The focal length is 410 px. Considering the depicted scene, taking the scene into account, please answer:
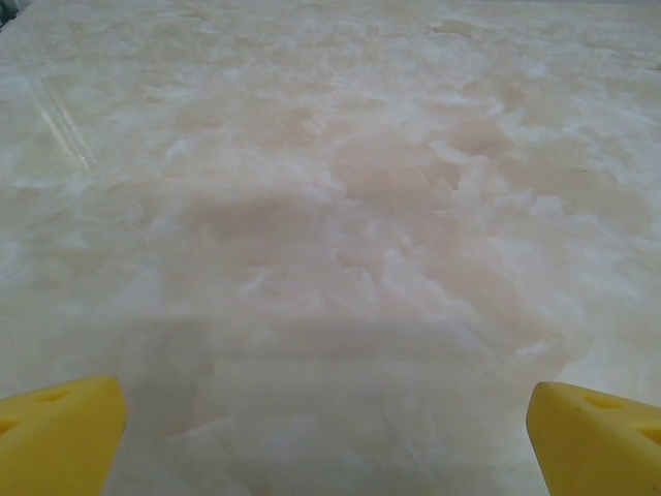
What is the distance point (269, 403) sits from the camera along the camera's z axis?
0.147 meters

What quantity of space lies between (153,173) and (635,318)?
0.792 feet

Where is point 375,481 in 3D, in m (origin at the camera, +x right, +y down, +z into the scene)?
(0.017, 0.075, 0.132)

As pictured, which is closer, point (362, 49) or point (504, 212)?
point (504, 212)

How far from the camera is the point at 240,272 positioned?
182 millimetres

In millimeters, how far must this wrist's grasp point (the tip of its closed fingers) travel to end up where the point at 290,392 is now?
60

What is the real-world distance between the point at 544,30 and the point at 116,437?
1.308 ft

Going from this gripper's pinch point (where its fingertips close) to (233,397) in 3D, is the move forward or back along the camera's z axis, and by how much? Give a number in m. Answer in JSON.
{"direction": "forward", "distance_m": 0.055}

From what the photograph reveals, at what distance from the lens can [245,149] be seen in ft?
0.766

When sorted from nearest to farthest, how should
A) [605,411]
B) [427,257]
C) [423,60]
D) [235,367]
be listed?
1. [605,411]
2. [235,367]
3. [427,257]
4. [423,60]

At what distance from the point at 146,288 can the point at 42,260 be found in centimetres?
5.4

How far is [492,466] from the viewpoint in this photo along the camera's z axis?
0.443ft

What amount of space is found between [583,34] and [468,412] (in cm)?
33.6

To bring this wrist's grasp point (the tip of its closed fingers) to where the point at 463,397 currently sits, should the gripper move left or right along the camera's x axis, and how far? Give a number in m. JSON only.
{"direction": "right", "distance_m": 0.051}

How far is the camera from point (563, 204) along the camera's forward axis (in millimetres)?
210

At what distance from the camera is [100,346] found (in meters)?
0.160

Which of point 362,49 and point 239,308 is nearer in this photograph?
point 239,308

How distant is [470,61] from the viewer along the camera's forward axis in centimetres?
29.8

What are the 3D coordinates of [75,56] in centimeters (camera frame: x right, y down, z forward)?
(-18.3, -14.4, 29.7)

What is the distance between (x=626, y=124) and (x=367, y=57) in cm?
17.7

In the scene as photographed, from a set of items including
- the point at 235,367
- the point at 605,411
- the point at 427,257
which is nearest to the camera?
the point at 605,411

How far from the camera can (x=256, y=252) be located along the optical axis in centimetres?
18.9

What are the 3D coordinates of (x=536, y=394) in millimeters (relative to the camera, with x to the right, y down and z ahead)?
(49, 33, 92)

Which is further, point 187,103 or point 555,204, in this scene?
point 187,103

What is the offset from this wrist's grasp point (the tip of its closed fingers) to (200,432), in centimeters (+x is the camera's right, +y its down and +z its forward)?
(-4.4, 2.9, 4.7)

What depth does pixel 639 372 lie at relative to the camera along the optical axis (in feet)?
0.510

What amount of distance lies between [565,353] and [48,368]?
7.95 inches
